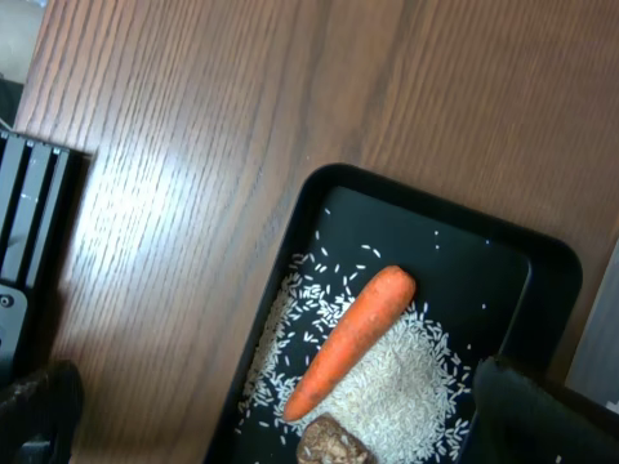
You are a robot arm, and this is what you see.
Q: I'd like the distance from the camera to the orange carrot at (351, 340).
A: Approximately 28.6 cm.
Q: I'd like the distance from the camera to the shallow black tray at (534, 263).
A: Approximately 30.7 cm.
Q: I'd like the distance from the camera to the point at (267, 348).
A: Approximately 30.7 cm.
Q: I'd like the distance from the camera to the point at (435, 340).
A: Approximately 30.7 cm.
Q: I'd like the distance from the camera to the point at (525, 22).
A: Approximately 30.4 cm.
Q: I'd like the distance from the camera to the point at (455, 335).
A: Approximately 31.0 cm.
